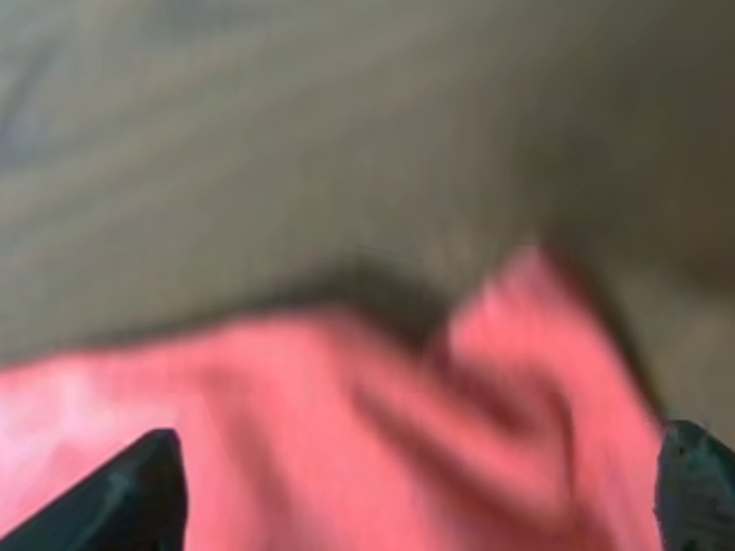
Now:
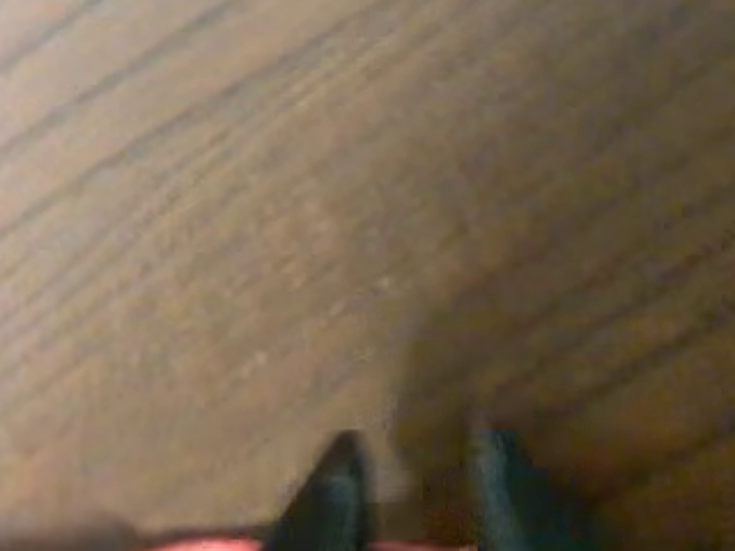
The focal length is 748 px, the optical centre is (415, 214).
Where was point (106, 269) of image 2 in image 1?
[217, 254]
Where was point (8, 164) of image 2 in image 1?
[144, 182]
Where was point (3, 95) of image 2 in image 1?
[142, 135]
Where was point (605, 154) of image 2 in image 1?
[520, 210]
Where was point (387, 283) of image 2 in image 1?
[399, 271]
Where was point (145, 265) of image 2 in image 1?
[245, 253]
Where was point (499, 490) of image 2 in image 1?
on the gripper
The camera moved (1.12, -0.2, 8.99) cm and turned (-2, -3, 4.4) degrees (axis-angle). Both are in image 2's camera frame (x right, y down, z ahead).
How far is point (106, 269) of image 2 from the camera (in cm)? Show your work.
In image 1: (217, 254)
Lens distortion: small
With the camera's turn undone = (217, 254) rotated by (2, 3, -4.4) degrees = (261, 241)
Parallax in x = 261 − 106 = 155 px
Pixels from centre = 261 − 415 = -154 px
Depth = (focal length × move right − pixels from centre × move ahead) / parallax = (748 × 1.12 − (-154) × 8.99) / 155 = (837.76 − (-1384.46)) / 155 = 2222.22 / 155 = 14.3 cm
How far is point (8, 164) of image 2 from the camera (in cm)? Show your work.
In image 1: (144, 182)
Lens distortion: small
With the camera's turn undone = (144, 182) rotated by (2, 3, -4.4) degrees = (184, 176)
Parallax in x = 184 − 8 = 176 px
Pixels from centre = 184 − 415 = -231 px
Depth = (focal length × move right − pixels from centre × move ahead) / parallax = (748 × 1.12 − (-231) × 8.99) / 176 = (837.76 − (-2076.69)) / 176 = 2914.45 / 176 = 16.6 cm
